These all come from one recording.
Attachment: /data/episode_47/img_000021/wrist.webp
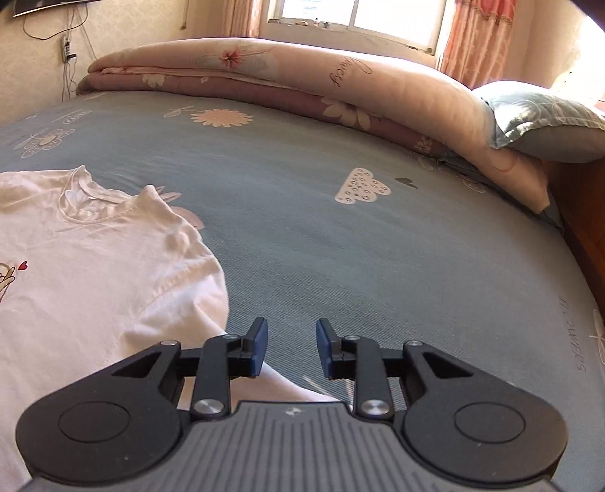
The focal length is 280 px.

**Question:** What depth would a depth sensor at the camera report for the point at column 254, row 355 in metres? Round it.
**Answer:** 0.10 m

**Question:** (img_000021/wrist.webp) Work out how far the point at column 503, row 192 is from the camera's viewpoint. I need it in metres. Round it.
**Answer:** 0.52 m

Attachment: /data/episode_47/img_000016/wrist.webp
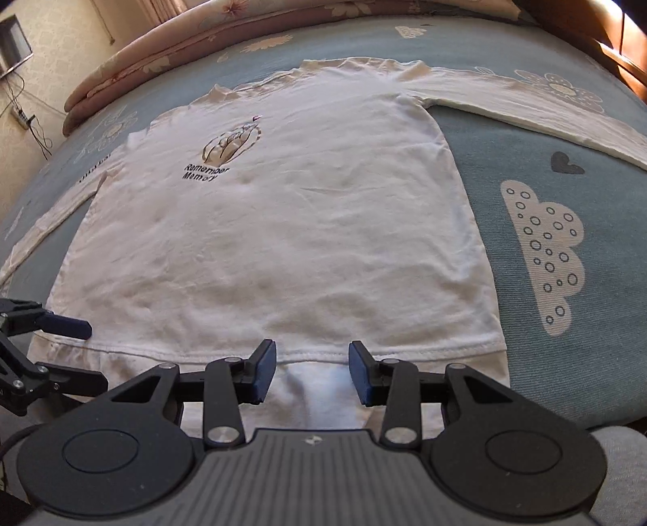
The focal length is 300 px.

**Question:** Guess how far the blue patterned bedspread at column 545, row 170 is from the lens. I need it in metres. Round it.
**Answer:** 0.20 m

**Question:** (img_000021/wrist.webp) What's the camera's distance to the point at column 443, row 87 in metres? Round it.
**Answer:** 0.51 m

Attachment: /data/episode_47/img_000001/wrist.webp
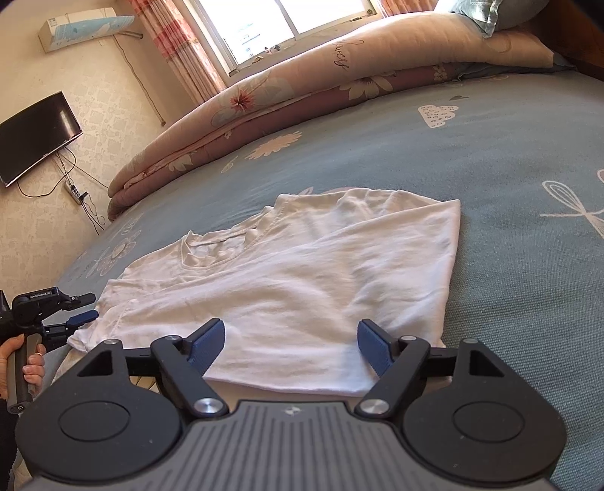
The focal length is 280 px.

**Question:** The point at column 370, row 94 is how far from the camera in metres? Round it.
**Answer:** 0.64 m

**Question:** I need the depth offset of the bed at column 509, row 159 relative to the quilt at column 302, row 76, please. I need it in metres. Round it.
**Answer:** -0.43 m

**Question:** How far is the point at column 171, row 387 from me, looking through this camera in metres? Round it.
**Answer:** 0.06 m

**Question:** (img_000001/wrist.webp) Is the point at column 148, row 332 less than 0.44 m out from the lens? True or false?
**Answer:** True

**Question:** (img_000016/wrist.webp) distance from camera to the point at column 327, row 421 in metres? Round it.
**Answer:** 0.15 m

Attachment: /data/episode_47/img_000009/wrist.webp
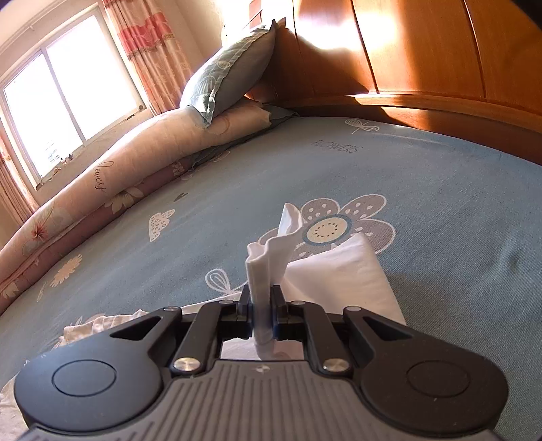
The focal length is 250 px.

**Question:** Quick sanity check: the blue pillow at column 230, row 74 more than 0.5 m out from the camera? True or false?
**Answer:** True

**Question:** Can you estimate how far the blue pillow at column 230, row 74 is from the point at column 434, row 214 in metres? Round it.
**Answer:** 0.68 m

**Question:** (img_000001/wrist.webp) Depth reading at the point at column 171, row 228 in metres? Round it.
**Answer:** 0.50 m

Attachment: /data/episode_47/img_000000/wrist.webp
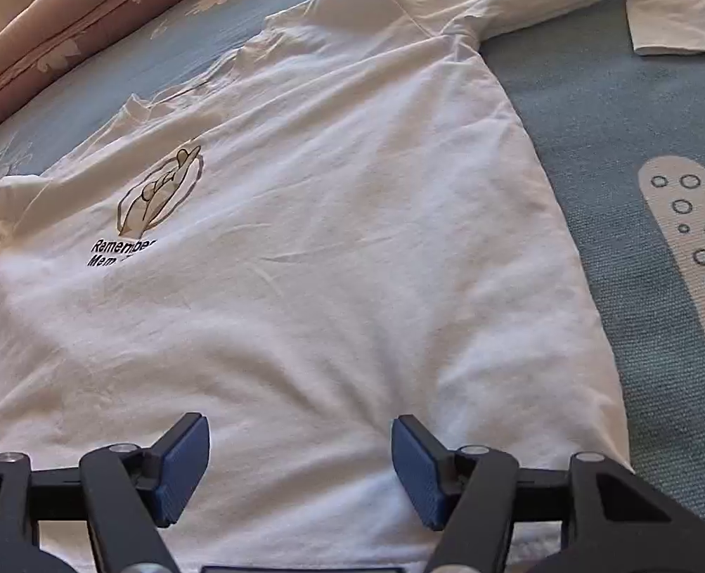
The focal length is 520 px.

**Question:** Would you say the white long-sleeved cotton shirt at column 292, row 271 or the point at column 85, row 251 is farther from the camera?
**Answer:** The point at column 85, row 251

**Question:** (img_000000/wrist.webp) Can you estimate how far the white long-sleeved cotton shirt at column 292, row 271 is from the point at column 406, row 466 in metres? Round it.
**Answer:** 0.13 m

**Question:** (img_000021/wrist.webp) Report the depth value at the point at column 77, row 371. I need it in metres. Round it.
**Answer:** 0.14 m

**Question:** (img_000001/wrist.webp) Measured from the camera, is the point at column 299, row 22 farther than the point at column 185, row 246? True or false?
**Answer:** True

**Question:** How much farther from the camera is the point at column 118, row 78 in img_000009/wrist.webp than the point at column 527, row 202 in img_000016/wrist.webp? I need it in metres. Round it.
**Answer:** 1.58 m

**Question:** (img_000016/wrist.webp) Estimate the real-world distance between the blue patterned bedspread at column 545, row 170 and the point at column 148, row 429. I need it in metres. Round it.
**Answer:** 0.32 m

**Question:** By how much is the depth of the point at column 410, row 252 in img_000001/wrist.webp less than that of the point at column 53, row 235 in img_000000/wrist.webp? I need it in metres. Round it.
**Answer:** 0.22 m

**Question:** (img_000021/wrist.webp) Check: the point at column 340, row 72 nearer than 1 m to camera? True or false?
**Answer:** True

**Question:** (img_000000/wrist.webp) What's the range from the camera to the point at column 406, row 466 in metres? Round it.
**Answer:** 0.12 m

